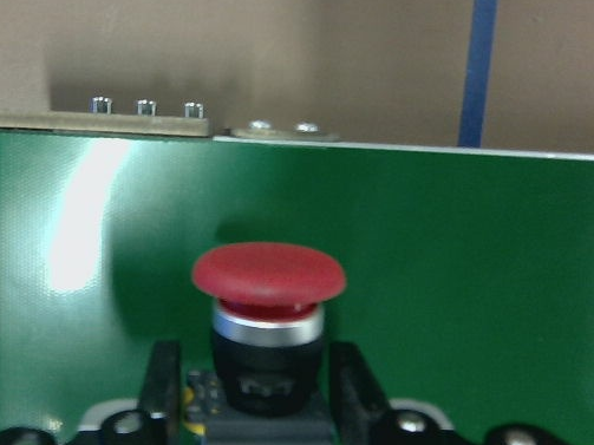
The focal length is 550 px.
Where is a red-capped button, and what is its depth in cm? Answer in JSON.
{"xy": [245, 273], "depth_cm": 13.9}
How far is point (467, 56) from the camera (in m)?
0.23
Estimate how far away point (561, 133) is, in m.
0.24
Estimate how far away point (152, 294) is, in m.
0.17
